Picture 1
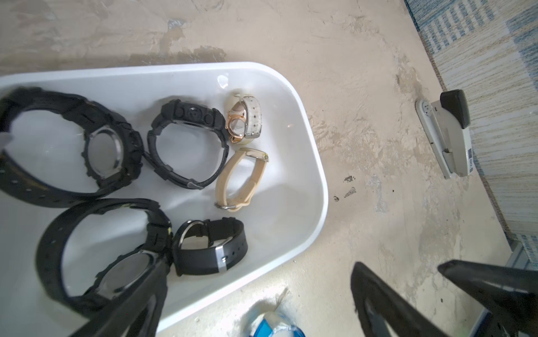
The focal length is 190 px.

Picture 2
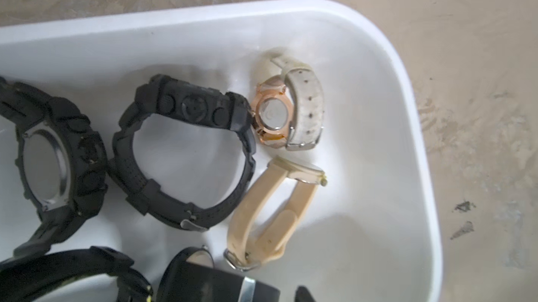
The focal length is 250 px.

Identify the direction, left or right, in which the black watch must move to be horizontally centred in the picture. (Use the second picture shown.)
right
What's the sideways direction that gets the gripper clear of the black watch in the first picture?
right
